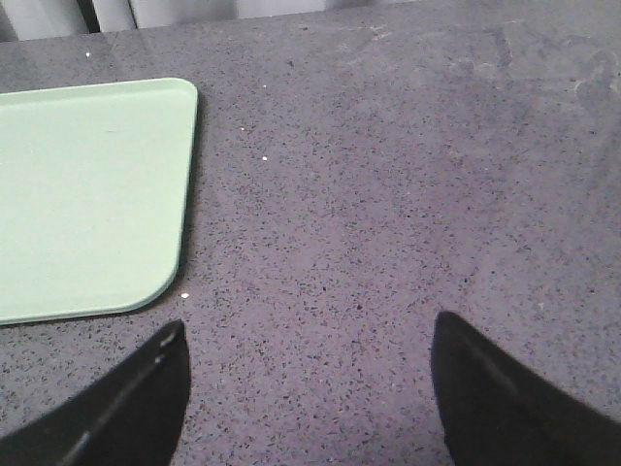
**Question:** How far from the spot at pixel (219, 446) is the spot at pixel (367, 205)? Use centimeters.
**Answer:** About 19.5 cm, straight-line.

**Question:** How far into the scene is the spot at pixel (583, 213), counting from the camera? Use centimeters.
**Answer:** Looks like 34.9 cm.

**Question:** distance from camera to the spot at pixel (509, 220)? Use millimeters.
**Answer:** 349 mm or so.

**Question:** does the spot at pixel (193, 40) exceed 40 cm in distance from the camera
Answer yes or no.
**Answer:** yes

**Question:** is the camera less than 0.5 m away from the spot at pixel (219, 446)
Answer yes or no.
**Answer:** yes

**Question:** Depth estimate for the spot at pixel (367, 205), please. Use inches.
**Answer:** The spot at pixel (367, 205) sits about 14.5 in away.

